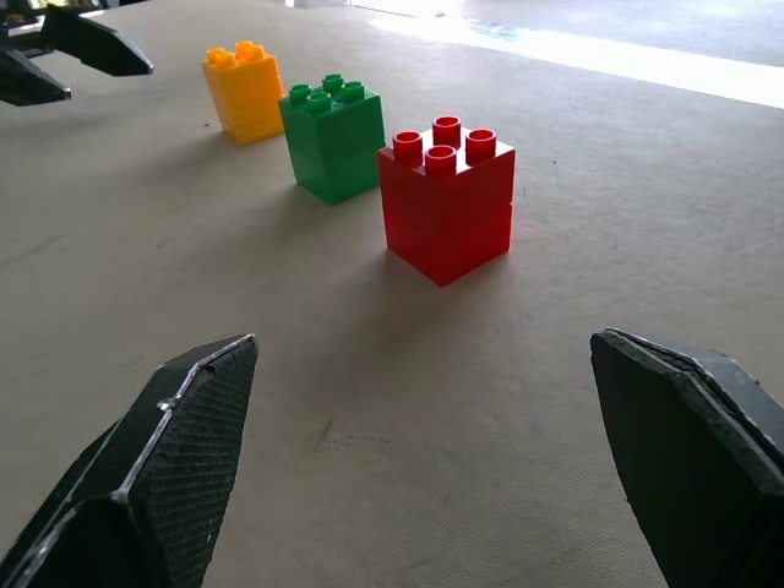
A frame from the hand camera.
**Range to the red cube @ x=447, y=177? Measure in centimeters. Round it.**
14

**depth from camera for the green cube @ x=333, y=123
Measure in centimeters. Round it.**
19

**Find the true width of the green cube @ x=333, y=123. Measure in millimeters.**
42

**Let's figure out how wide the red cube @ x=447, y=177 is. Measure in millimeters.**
43

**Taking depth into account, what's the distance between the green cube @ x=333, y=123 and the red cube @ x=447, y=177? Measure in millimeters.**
71

